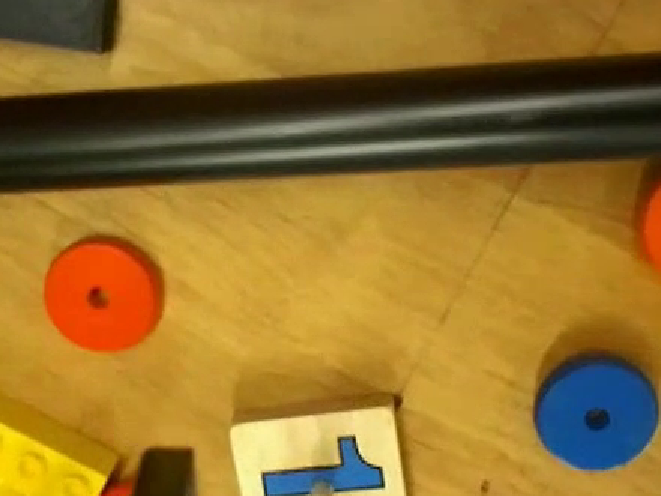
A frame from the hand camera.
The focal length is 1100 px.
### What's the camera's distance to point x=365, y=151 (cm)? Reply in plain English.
About 29.9 cm.

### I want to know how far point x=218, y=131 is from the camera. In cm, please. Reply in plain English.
Roughly 30.3 cm from the viewpoint.

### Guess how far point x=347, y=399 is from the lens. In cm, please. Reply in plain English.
Point x=347, y=399 sits about 35.8 cm away.

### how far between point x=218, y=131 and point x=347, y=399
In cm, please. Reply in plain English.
I get 10.4 cm.

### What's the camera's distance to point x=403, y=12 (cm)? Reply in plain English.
33.1 cm from the camera.

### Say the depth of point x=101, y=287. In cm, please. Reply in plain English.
34.5 cm or so.

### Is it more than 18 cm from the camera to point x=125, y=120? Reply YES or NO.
YES

